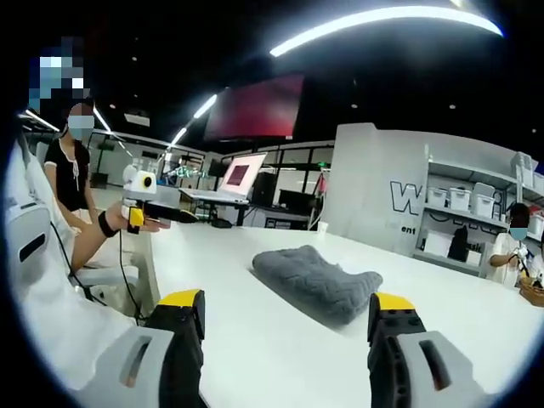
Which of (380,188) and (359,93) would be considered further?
(380,188)

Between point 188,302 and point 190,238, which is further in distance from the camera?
point 190,238

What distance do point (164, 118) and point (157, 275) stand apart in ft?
18.134

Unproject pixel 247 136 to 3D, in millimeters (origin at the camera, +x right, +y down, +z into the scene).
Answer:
(-164, -355, 779)

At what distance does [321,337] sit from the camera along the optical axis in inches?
7.59

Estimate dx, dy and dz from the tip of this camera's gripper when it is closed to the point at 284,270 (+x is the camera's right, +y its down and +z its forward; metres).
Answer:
(-0.008, 0.053, 0.190)

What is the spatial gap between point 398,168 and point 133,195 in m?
3.040

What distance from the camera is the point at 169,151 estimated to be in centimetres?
512.3

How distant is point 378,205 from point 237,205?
8.048ft

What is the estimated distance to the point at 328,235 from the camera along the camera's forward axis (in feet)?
3.942

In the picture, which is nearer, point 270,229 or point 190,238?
point 190,238

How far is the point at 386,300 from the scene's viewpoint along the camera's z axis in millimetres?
85

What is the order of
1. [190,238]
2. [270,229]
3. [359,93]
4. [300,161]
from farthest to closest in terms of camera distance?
1. [300,161]
2. [359,93]
3. [270,229]
4. [190,238]

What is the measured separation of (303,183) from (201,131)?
3.310m

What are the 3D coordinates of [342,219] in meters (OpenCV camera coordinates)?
(0.956, 0.124, 2.734)

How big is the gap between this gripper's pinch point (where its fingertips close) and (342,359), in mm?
136

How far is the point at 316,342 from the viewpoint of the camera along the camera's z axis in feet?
0.594

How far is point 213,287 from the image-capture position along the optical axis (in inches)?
10.63

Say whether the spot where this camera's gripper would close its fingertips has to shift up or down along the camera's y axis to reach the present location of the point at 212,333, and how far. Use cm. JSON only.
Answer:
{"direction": "down", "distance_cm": 8.7}

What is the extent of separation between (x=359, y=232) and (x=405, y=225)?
1.583 m

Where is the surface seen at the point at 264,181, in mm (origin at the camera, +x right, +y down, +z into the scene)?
(-304, -520, 3024)

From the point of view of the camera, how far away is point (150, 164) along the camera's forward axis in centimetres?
471.2

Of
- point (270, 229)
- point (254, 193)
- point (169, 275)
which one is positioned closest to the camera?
point (169, 275)

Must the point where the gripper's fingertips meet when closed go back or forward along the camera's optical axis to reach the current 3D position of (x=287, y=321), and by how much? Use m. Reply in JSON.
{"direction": "forward", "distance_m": 0.095}

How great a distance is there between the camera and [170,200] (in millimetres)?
3099

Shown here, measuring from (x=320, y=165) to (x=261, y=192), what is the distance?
1531mm

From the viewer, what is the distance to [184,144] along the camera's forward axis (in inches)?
208.03
